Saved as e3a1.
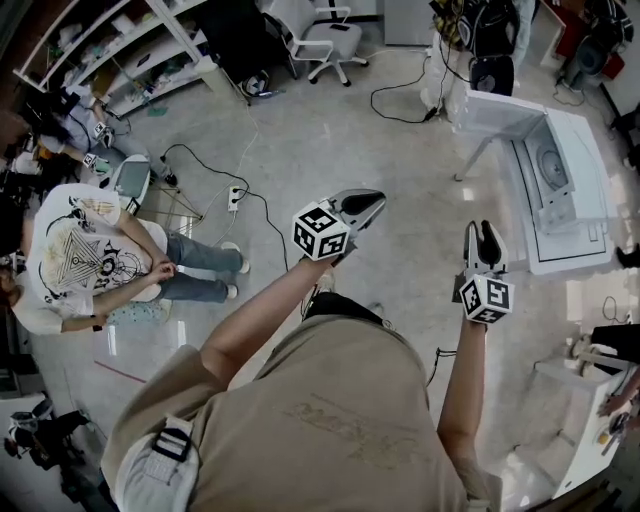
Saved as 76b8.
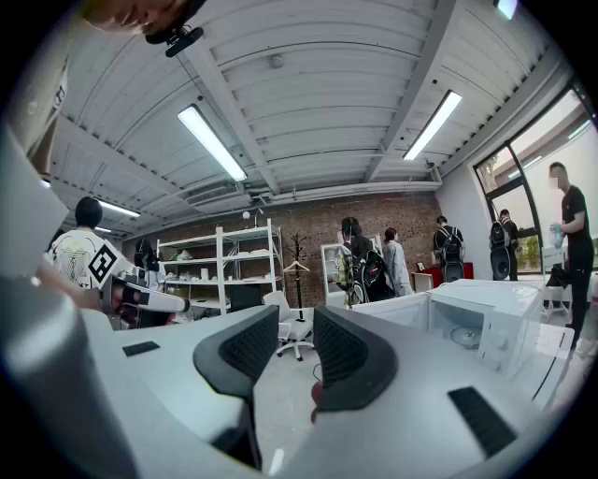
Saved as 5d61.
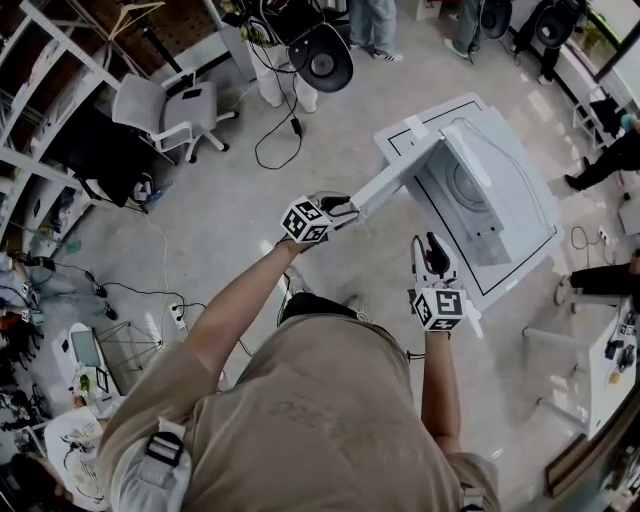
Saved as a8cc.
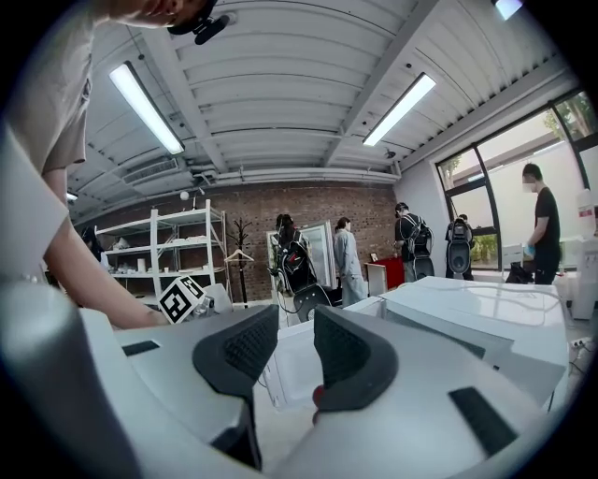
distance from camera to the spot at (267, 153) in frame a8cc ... 7.5ft
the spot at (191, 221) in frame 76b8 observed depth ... 10.8ft
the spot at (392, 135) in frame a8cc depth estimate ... 6.1ft
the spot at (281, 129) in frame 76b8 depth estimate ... 5.1ft
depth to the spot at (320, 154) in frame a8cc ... 8.1ft
